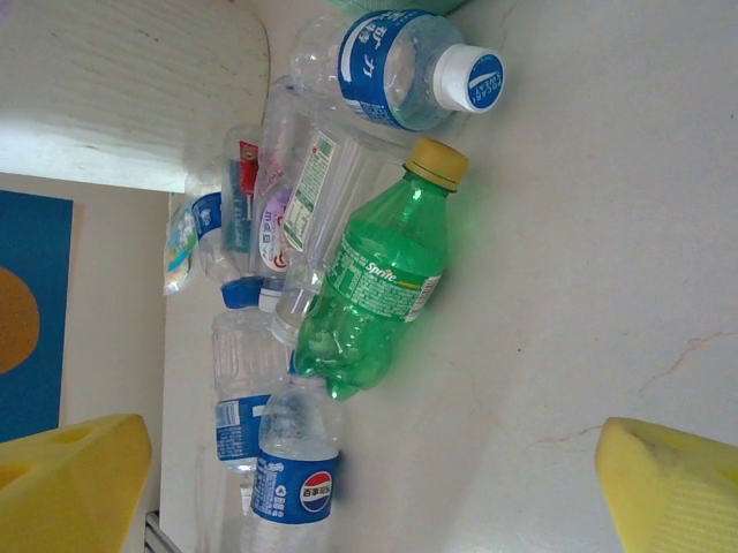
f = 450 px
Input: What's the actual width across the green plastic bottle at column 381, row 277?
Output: around 56 mm
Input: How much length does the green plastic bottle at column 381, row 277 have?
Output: around 152 mm
